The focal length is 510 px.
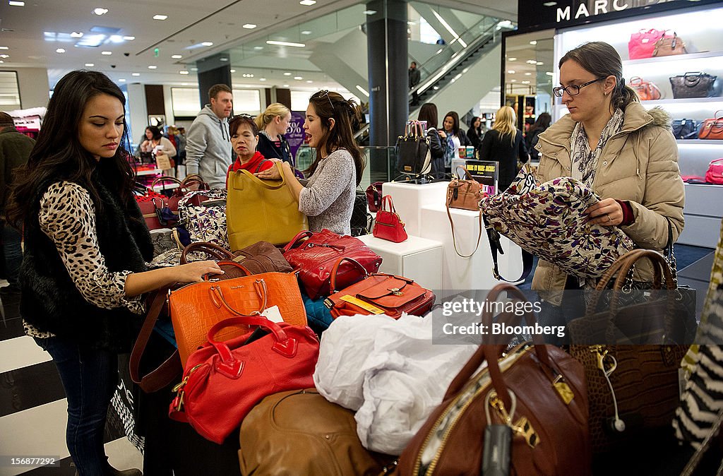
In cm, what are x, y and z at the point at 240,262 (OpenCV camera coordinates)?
(-45, 9, 189)

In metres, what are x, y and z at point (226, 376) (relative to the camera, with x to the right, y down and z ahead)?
(-0.33, 0.34, 1.25)

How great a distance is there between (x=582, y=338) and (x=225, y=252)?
52.0 inches

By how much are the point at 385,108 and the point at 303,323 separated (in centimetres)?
770

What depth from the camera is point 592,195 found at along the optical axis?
4.73 feet

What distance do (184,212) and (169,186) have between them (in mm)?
4410

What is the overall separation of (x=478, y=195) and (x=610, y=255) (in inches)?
83.0

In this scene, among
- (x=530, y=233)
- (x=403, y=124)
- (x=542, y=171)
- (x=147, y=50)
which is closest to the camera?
(x=530, y=233)

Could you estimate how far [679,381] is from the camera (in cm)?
97

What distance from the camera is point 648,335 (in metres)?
1.01

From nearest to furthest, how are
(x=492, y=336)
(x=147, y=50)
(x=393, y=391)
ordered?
(x=492, y=336)
(x=393, y=391)
(x=147, y=50)

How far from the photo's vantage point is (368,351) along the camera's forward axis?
42.8 inches

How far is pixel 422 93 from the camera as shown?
10367 mm

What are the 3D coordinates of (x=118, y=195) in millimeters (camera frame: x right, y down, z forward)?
(-822, -142, 1727)

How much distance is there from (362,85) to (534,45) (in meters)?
3.93

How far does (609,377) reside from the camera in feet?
3.10

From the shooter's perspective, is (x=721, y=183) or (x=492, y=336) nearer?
(x=492, y=336)

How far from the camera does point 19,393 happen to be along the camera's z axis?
9.59ft

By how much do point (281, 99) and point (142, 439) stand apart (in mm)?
18035

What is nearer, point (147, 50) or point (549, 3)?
point (549, 3)

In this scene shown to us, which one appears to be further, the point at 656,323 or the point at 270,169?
the point at 270,169

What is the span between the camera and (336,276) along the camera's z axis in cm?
199

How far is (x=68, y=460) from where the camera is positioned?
2.29 meters
